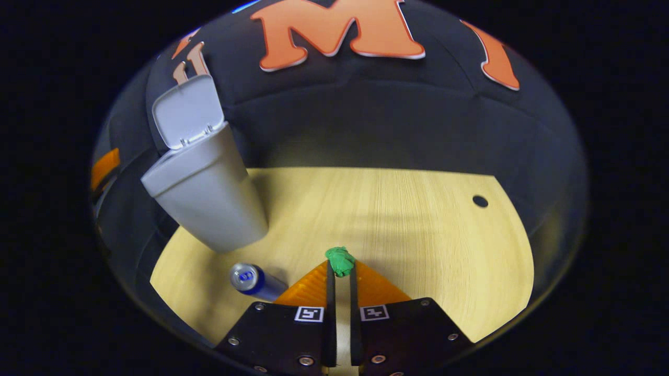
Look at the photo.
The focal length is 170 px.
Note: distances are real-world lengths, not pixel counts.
**How far is the spot at 371,154 from the spot at 380,150? Write numbers in words.**
three centimetres

**how far away is the spot at 371,154 from the camera in this shot
Write numbers in words.**
forty-four centimetres

**How far is the spot at 380,150 from where the picture was taken? Write numbers in words.**
forty-two centimetres

**Please report the distance between the lens and the spot at 313,104. Write numbers in words.**
thirty-five centimetres

**How far away does the spot at 348,91 sit from the point where this was shot? Write numbers in words.**
thirty-one centimetres

**The spot at 348,91 is how far from the spot at 313,104? Write numbers in words.**
nine centimetres

**Work out which of the spot at 241,85 and the spot at 231,115 is closer to the camera.**
the spot at 241,85

**How far off is the spot at 453,251 from whoever took this picture? Write numbers in words.**
twenty-six centimetres

